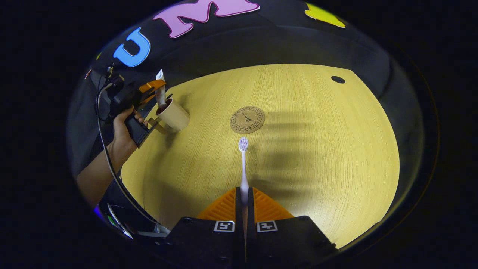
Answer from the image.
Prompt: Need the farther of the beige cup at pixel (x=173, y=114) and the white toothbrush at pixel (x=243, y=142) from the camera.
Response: The beige cup.

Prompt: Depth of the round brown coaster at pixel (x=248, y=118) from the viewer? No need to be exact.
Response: 31 centimetres.

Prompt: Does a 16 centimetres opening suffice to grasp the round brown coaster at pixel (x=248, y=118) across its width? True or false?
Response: True.

